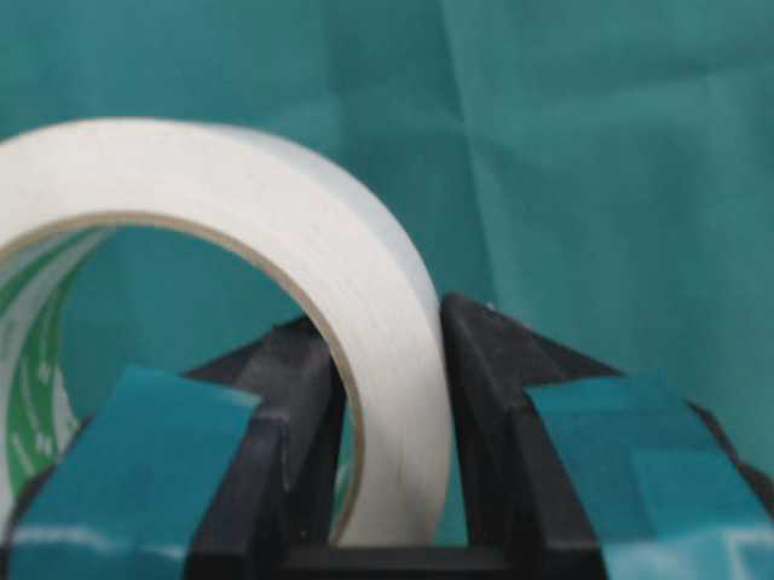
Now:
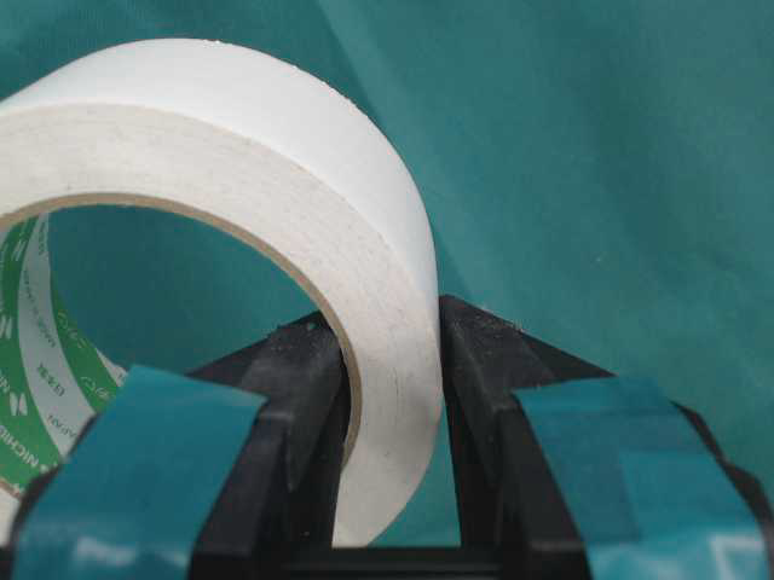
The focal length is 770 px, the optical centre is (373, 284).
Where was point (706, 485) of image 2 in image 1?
on the gripper
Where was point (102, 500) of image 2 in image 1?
on the gripper
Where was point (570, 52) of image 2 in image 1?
[631, 301]
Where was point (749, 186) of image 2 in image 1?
[746, 440]
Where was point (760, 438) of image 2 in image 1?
out of view
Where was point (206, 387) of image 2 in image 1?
on the gripper
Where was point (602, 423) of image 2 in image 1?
on the gripper
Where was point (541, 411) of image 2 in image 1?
on the gripper
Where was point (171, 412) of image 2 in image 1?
on the gripper
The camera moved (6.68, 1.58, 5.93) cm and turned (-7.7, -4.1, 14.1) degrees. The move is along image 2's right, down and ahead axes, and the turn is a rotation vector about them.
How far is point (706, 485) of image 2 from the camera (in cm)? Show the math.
Same point in image 1: it moves with the camera, so can't triangulate
Depth: about 7.2 cm
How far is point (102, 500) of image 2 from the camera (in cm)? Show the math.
Same point in image 1: it moves with the camera, so can't triangulate
Depth: about 7.0 cm
